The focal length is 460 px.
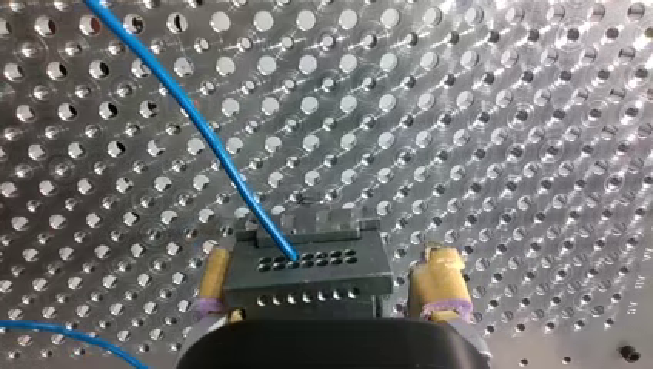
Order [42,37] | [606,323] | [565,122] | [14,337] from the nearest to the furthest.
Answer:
[42,37], [565,122], [14,337], [606,323]

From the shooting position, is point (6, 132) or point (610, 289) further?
point (610, 289)

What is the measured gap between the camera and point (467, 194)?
0.857ft

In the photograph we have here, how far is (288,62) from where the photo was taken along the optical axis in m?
0.23

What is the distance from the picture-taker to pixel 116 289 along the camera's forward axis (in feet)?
0.90

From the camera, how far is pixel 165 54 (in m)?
0.22

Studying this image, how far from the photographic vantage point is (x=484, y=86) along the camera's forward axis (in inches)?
9.29

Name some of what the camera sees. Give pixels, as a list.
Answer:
- connector (308, 286)

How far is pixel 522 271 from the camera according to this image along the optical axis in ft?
0.94

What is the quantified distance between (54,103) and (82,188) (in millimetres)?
46

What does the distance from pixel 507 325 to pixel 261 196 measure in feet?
0.60

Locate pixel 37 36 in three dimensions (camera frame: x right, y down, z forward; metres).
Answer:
(-0.135, -0.075, 0.215)

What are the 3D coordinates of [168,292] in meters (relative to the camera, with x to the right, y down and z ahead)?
(-0.095, 0.057, 0.277)

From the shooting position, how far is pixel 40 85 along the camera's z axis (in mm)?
224

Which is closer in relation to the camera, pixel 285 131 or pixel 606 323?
pixel 285 131

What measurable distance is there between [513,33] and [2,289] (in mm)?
312

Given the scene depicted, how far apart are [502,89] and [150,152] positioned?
0.603 feet

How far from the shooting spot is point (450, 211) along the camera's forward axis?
265mm
